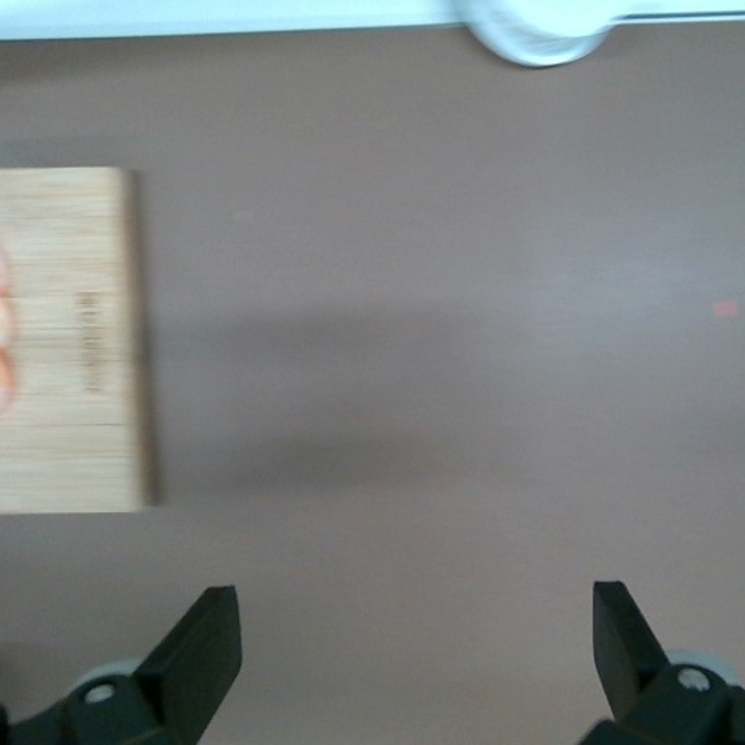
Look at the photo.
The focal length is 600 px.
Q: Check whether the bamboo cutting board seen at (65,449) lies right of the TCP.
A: no
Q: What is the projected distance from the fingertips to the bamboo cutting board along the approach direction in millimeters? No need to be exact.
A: 249 mm
